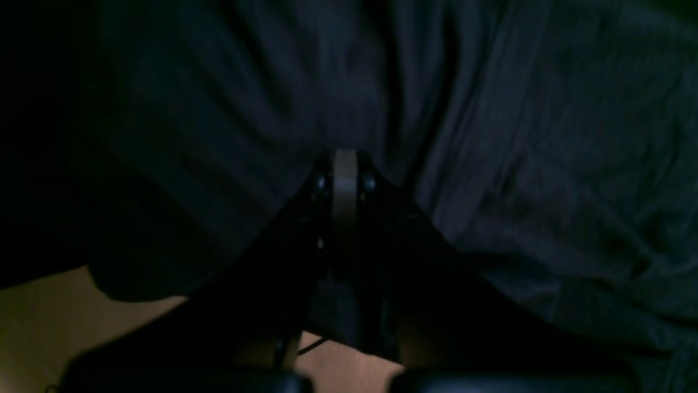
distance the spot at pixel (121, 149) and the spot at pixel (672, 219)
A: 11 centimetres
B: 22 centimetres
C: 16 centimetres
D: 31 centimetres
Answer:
D
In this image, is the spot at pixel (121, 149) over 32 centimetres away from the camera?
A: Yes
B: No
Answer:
B
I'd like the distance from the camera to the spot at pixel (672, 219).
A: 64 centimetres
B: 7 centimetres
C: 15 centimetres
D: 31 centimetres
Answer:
C
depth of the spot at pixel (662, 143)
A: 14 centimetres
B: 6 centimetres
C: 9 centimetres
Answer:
A
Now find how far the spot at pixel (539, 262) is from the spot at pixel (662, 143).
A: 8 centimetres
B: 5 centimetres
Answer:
A
